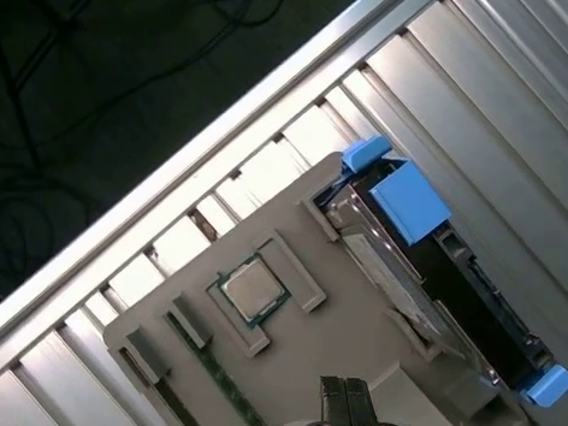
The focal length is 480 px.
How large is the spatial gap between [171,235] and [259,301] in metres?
0.078

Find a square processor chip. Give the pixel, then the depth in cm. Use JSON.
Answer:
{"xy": [254, 288], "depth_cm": 31.3}

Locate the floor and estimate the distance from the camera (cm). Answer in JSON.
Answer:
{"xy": [74, 65], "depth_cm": 118.0}

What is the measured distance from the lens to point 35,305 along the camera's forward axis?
335 millimetres

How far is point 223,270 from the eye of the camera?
321mm

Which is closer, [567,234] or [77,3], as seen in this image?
[567,234]

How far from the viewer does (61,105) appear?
46.37 inches

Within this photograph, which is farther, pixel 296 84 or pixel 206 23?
pixel 206 23

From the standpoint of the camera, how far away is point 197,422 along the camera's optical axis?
31.7 cm

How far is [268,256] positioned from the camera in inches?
12.39

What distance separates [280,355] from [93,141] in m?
1.005

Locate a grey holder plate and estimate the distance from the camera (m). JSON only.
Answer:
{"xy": [331, 336], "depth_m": 0.319}

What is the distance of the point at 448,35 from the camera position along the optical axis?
337 millimetres

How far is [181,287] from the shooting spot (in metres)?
0.323

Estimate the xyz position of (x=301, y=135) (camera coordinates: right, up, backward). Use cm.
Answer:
(1.3, 5.5, -33.5)

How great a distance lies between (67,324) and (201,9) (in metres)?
1.027

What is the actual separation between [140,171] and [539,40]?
3.243 ft

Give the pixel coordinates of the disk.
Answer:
[391, 270]

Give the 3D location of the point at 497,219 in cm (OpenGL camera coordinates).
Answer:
(15.2, -0.5, -32.9)

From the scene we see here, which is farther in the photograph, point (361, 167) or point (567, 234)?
point (567, 234)

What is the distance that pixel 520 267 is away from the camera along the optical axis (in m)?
0.327
